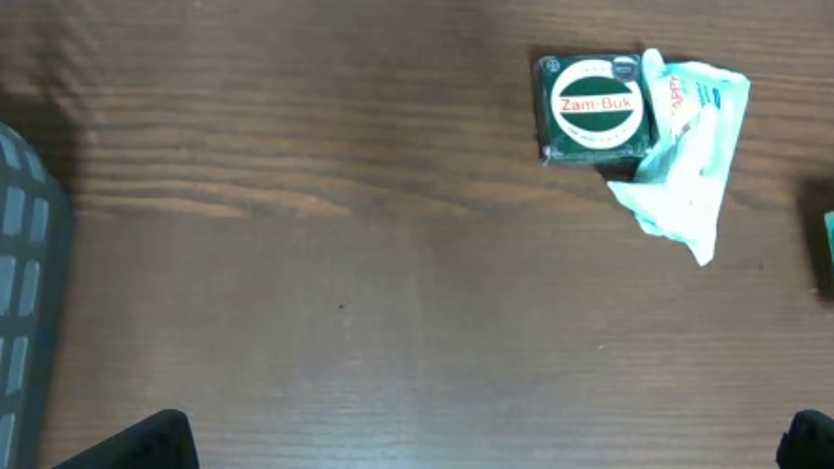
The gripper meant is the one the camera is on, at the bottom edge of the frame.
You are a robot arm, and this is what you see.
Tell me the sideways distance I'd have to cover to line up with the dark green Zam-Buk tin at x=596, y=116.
0.07m right, more or less.
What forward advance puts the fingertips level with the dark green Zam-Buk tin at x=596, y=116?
Approx. 0.28m.
